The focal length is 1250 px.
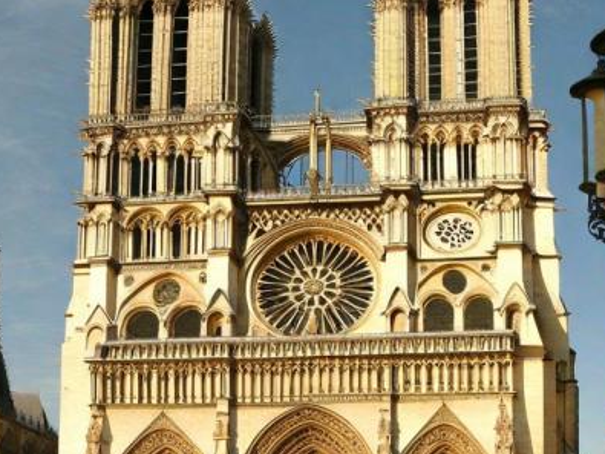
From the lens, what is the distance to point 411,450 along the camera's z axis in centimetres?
5106

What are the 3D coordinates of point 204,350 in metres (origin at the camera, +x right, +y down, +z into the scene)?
(-4.18, 5.26, 53.31)

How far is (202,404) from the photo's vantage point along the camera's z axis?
5324cm

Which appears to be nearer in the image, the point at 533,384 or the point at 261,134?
the point at 533,384

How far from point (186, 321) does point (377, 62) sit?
1470 cm

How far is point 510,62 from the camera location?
56.1 metres

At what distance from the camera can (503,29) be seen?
56506 millimetres

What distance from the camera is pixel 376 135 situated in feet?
184

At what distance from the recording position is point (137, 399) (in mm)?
53651

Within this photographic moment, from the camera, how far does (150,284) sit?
2229 inches

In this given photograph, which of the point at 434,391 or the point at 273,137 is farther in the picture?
the point at 273,137

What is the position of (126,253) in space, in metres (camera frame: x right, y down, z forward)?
(-8.04, 1.22, 57.12)

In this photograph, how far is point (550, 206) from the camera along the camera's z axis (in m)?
55.3

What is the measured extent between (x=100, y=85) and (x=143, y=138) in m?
3.48

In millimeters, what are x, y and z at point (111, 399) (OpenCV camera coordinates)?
(-8249, 7424, 53808)

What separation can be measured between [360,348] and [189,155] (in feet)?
41.9

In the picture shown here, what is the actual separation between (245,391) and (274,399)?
1.32m

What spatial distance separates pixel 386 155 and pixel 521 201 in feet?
20.6

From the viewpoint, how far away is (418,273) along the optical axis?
54754 millimetres

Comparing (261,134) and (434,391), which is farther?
(261,134)

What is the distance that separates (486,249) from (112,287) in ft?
55.2
